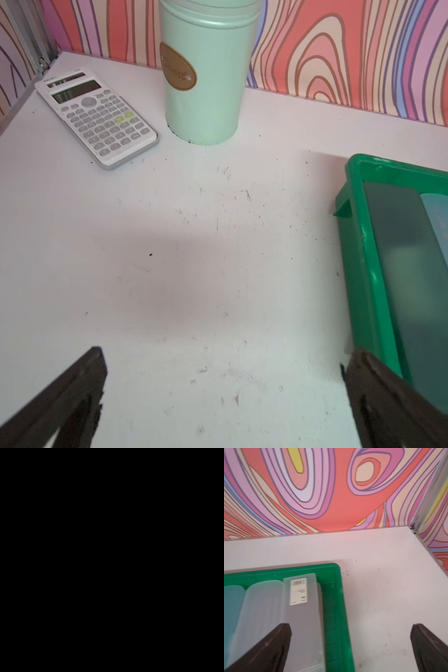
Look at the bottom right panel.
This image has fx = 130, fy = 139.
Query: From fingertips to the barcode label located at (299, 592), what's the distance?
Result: 215 millimeters.
